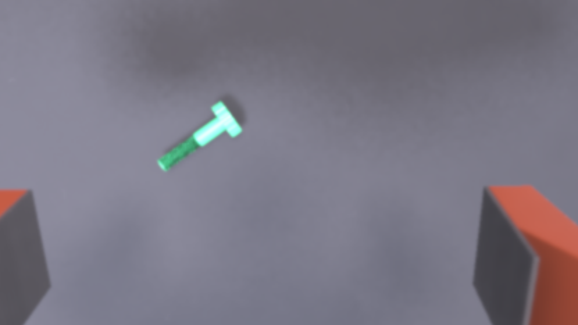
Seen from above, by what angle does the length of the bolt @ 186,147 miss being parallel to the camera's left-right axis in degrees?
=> 35 deg
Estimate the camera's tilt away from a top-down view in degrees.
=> 13 deg
